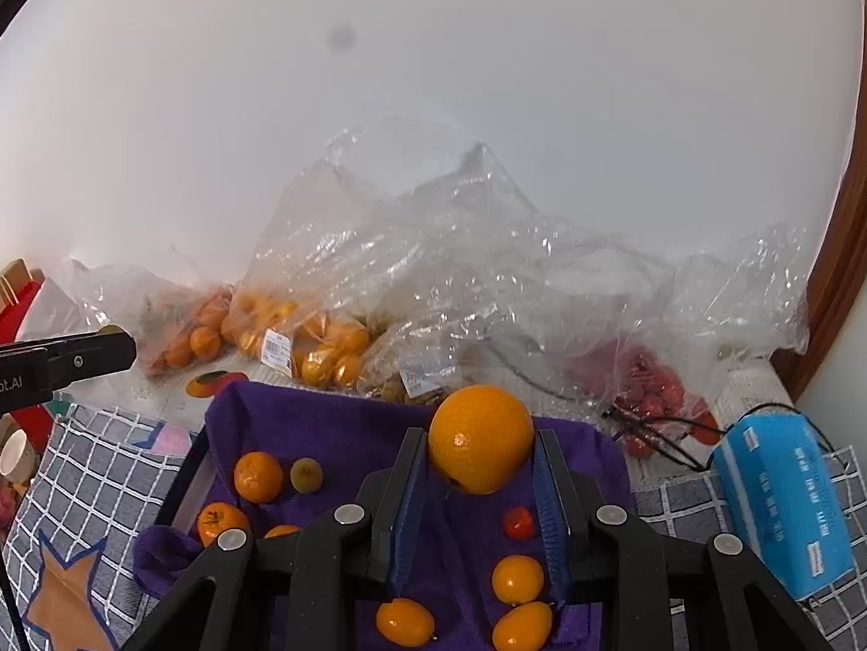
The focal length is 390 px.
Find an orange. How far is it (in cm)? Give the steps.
Pixel: (481, 429)
Edge pixels: (449, 478), (512, 394)
Span in pixels = √((512 - 449)² + (478 - 394)²) = 105 px
Physical span ≈ 3.1 cm
Distance = focal length · physical span / span in pixels = 390 · 3.1 / 105 = 11.5 cm
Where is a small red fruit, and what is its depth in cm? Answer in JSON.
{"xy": [517, 521], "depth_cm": 24.6}
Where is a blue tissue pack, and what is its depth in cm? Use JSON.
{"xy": [779, 492], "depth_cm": 20.3}
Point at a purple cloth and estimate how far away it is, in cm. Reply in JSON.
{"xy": [354, 437], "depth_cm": 30.9}
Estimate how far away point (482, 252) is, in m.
0.294
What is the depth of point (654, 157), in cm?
32.2
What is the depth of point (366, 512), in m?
0.077
